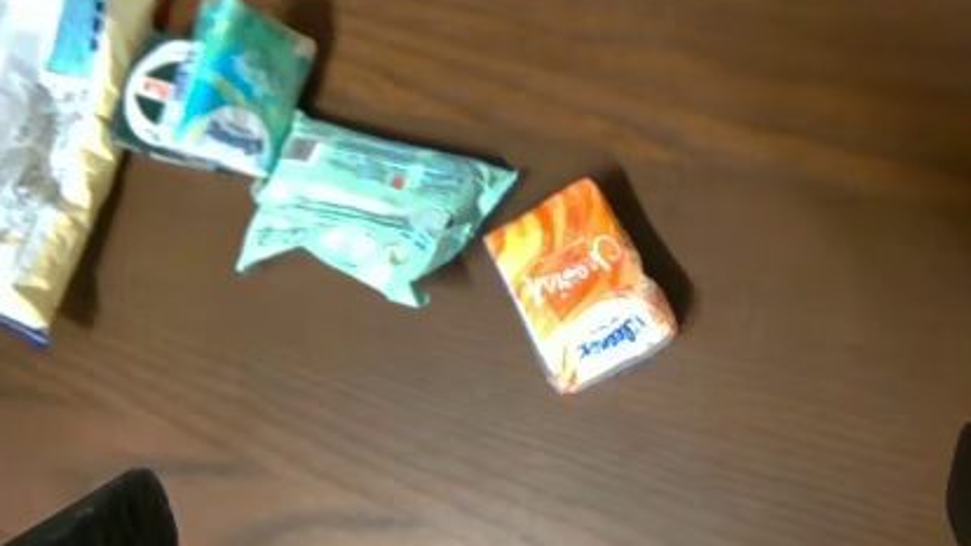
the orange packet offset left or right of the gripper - Right 0.023 m
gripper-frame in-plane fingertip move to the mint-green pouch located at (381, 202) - Left 0.069 m; down 0.054 m
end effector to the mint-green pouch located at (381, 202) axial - 0.234 m
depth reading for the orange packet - 0.294 m
